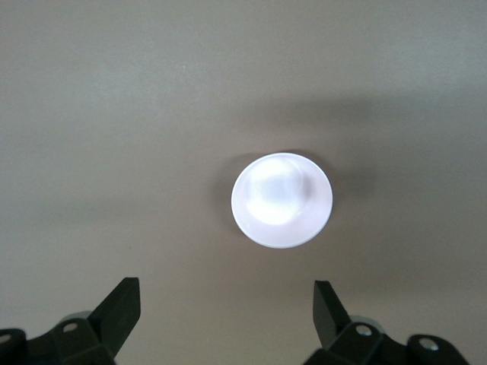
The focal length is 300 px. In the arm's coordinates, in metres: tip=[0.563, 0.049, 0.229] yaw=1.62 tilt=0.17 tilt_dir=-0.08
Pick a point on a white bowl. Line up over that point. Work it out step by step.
White bowl: at (281, 194)
Where the gripper would land: (241, 191)
Offset right in the picture ≈ 0.053 m
Offset up in the picture ≈ -0.008 m
Picture right, in the arm's axes = (cos(yaw), sin(yaw)) = (cos(1.62), sin(1.62)) = (-0.049, 0.999)
Picture up, in the arm's axes = (-sin(yaw), cos(yaw)) = (-0.999, -0.049)
Move = offset right * picture right + offset up * picture up = 0.053 * (-0.049, 0.999) + (-0.008) * (-0.999, -0.049) = (0.005, 0.053) m
Goal = tip + move = (0.563, 0.049) + (0.005, 0.053) = (0.568, 0.102) m
Distance to move = sqrt(0.005^2 + 0.053^2) = 0.053 m
Lined up before the move (within 0.02 m)? 0.053 >= 0.02, so no
